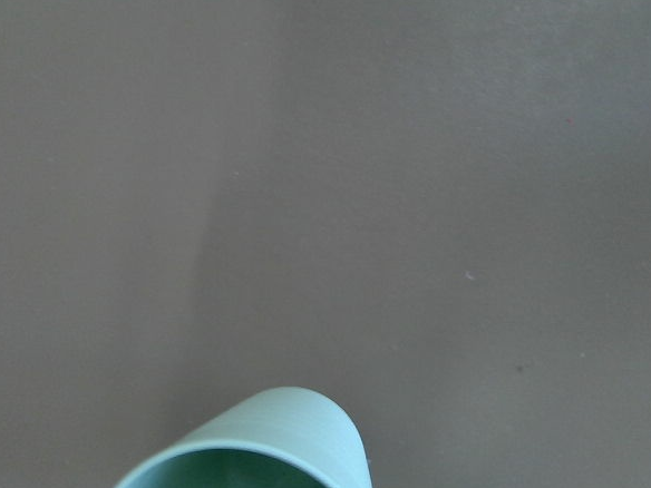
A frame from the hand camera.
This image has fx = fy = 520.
What distance is the point at (596,335) from the camera at? No need to be exact. Spell it out. -> twenty-one centimetres
Can you tell how far the point at (598,391) is from the camera? No need to be exact. Spell it out. -> twenty-one centimetres
Along the viewing direction, how far away is the point at (551,41)? No need to be exact. Spell it out. -> twenty-one centimetres
Where along the depth axis is the point at (419,79), counting from the camera? No need to be exact. Spell it out. -> twenty-two centimetres
The point at (598,391) and the point at (509,176): distance? No need to be exact. Spell it out. -> ten centimetres
i need the depth for the point at (509,176)
No need to be exact. Spell it out. -> twenty-one centimetres
